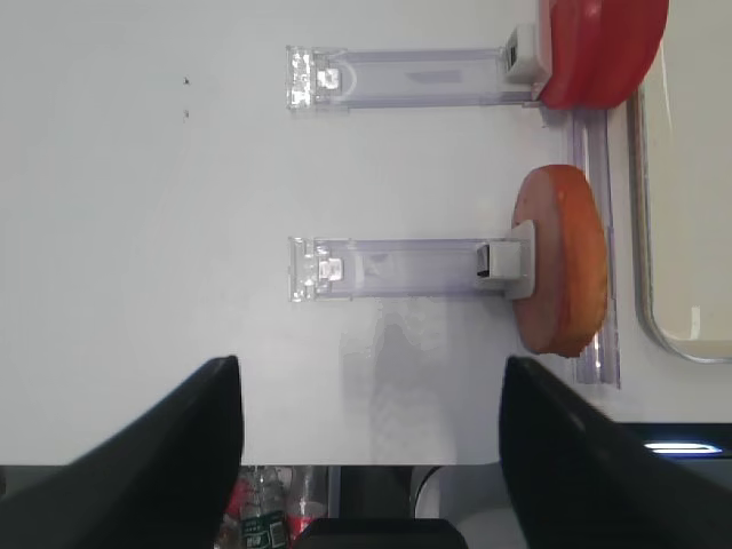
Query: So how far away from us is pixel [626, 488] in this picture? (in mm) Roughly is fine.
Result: 70 millimetres.
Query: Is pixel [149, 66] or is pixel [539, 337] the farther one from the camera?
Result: Pixel [149, 66].
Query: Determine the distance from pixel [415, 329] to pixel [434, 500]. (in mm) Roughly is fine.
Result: 105 millimetres.
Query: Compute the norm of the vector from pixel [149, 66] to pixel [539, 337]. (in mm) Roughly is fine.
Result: 272 millimetres.
